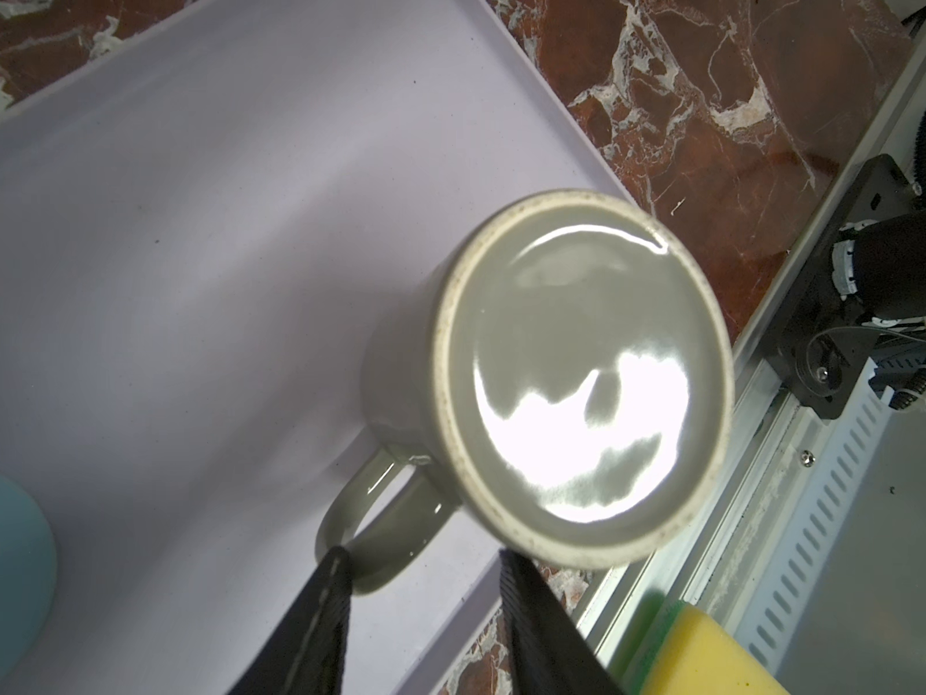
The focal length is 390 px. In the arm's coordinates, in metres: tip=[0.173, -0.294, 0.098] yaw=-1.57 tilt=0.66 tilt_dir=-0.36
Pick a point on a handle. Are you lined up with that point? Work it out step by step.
Handle: at (389, 544)
Where the gripper would land if lowered straight down: (423, 571)
Error right in the image ≈ -0.009 m
Error up in the image ≈ 0.007 m
Image right, in the arm's axes = (cos(yaw), sin(yaw)) = (cos(-1.57), sin(-1.57)) = (0.001, -1.000)
Image up, in the arm's axes = (-sin(yaw), cos(yaw)) = (1.000, 0.001)
Move = error right · image right + error up · image up = -0.009 · (0.001, -1.000) + 0.007 · (1.000, 0.001) = (0.007, 0.009) m
New position = tip + move = (0.173, -0.294) + (0.007, 0.009) = (0.180, -0.285) m
Distance to move = √(0.007² + 0.009²) = 0.011 m
Lined up (within 0.02 m)? 0.011 < 0.02, so yes
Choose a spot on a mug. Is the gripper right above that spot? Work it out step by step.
Mug: at (547, 375)
Where the gripper would land if lowered straight down: (423, 571)
Error right in the image ≈ 0.020 m
Error up in the image ≈ 0.043 m
Image right, in the arm's axes = (cos(yaw), sin(yaw)) = (cos(-1.57), sin(-1.57)) = (0.001, -1.000)
Image up, in the arm's axes = (-sin(yaw), cos(yaw)) = (1.000, 0.001)
Move = error right · image right + error up · image up = 0.020 · (0.001, -1.000) + 0.043 · (1.000, 0.001) = (0.043, -0.020) m
New position = tip + move = (0.173, -0.294) + (0.043, -0.020) = (0.216, -0.314) m
Distance to move = √(0.043² + (-0.020)²) = 0.047 m
Lined up (within 0.02 m)? 0.047 ≥ 0.02, so no
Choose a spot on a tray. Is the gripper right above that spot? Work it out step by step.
Tray: at (146, 259)
Where the gripper would land if lowered straight down: (423, 571)
Error right in the image ≈ -0.096 m
Error up in the image ≈ 0.094 m
Image right, in the arm's axes = (cos(yaw), sin(yaw)) = (cos(-1.57), sin(-1.57)) = (0.001, -1.000)
Image up, in the arm's axes = (-sin(yaw), cos(yaw)) = (1.000, 0.001)
Move = error right · image right + error up · image up = -0.096 · (0.001, -1.000) + 0.094 · (1.000, 0.001) = (0.094, 0.096) m
New position = tip + move = (0.173, -0.294) + (0.094, 0.096) = (0.267, -0.198) m
Distance to move = √(0.094² + 0.096²) = 0.134 m
Lined up (within 0.02 m)? 0.134 ≥ 0.02, so no
